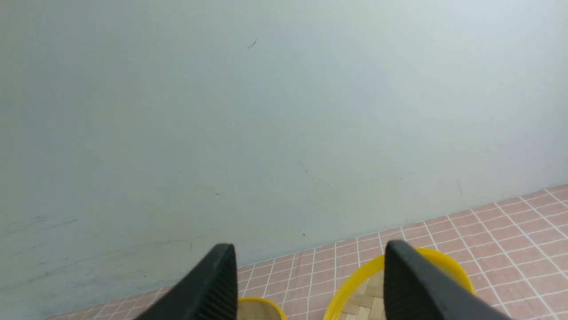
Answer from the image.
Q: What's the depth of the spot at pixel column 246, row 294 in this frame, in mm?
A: approx. 816mm
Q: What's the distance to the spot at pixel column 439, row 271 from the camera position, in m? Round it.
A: approx. 0.09m
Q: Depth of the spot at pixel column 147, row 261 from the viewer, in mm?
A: approx. 966mm
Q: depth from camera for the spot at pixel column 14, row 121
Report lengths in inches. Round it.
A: approx. 34in
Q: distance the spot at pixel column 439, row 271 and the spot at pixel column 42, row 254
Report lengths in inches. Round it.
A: approx. 44in
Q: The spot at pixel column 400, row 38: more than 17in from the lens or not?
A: yes
